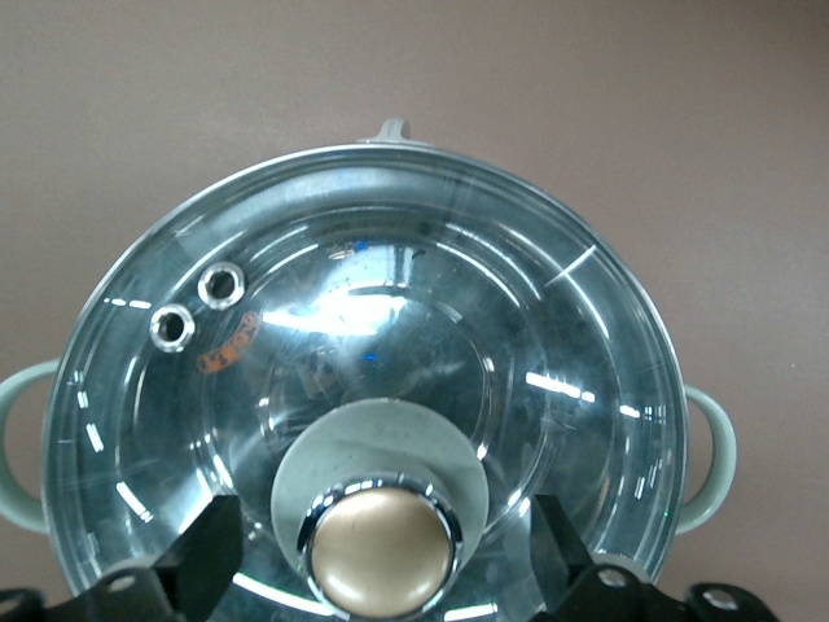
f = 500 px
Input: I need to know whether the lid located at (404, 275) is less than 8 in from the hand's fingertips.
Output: yes
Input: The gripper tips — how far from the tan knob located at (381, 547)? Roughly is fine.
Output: The tan knob located at (381, 547) is 3 cm away.
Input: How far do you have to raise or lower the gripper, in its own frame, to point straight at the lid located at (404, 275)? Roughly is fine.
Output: For the arm to point straight at the lid located at (404, 275), its up/down shift in the gripper's frame is 8 cm up.
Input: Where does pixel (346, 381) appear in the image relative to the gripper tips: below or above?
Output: Pixel (346, 381) appears above the gripper tips in the image.
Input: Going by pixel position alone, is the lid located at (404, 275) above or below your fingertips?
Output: In the picture, the lid located at (404, 275) is above the fingertips.
